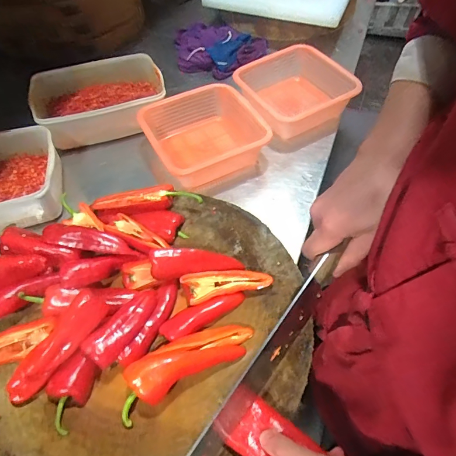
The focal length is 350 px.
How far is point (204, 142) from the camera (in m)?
0.664
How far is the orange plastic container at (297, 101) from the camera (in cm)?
76.5
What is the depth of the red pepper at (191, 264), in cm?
48.9
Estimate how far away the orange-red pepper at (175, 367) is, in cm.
42.0
